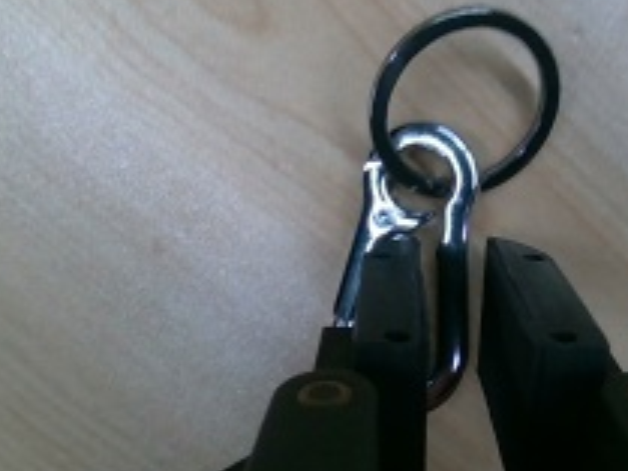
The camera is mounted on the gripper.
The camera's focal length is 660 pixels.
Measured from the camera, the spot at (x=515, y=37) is 102 mm away.
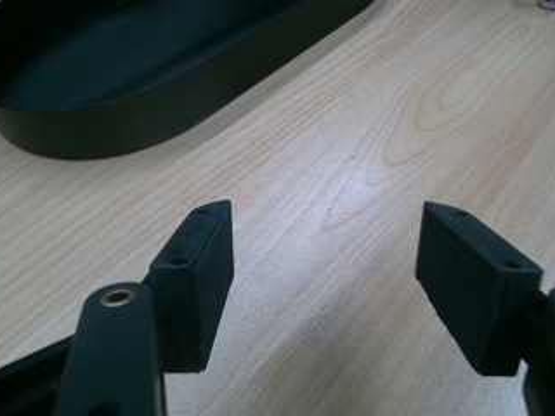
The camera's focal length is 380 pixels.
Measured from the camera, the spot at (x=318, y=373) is 121 mm away.
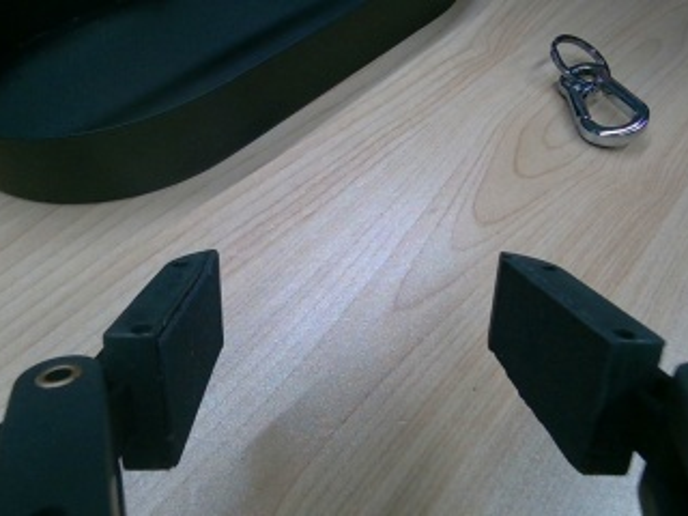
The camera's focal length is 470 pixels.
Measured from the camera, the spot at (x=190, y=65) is 219 mm away.
